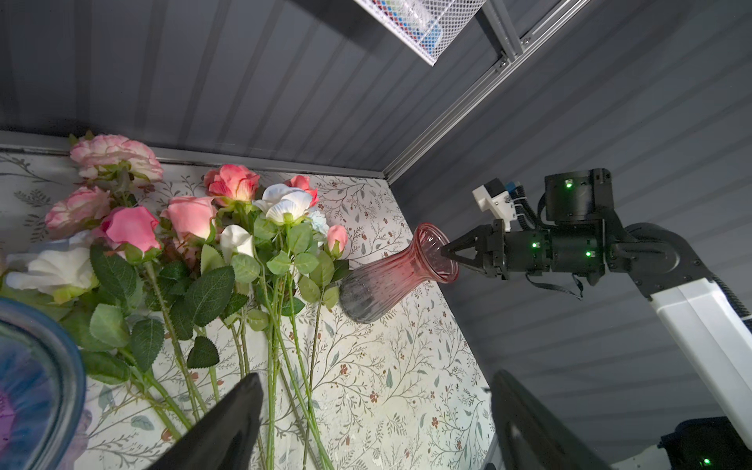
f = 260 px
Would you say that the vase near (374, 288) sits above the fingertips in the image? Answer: yes
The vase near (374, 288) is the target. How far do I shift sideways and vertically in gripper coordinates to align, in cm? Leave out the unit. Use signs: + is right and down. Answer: [0.1, 21.1]
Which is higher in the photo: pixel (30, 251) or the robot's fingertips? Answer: pixel (30, 251)
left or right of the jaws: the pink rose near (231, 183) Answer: left
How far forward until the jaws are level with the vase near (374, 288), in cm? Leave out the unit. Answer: 33.2
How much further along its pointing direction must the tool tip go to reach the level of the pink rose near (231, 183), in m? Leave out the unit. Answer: 0.310
